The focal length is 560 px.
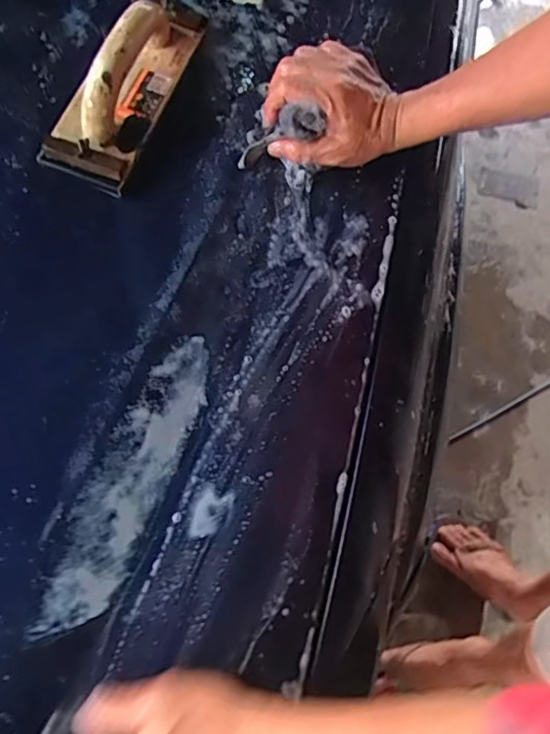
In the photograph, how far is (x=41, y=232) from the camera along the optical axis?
493mm

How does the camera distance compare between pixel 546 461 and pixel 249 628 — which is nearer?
pixel 249 628

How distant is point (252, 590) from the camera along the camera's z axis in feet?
1.56

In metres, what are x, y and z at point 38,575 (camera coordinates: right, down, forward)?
(-0.184, 0.161, 0.439)

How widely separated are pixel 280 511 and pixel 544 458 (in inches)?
62.40

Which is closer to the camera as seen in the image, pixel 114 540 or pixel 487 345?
pixel 114 540

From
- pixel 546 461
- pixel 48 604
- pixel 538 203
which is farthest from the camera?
pixel 538 203

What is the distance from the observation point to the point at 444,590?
44.95 inches

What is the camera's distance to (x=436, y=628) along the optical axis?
1.11 meters

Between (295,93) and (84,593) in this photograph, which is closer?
(84,593)

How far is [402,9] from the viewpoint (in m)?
0.64

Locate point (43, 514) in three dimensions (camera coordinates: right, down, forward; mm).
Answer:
(-184, 116, 445)

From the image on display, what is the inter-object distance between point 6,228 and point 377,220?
355 mm

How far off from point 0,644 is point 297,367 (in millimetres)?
320

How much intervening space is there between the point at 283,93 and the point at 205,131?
0.09 m

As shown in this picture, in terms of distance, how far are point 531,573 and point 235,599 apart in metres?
1.46

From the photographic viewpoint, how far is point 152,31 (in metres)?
0.51

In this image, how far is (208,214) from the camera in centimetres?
52.0

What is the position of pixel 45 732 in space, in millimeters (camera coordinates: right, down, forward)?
(-169, 268, 423)

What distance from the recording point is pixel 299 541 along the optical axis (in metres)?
0.49

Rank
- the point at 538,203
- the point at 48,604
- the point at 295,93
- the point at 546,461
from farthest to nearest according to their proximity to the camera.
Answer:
the point at 538,203
the point at 546,461
the point at 295,93
the point at 48,604

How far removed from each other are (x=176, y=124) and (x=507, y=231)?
202.1 centimetres

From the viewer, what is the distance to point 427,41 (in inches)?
25.02
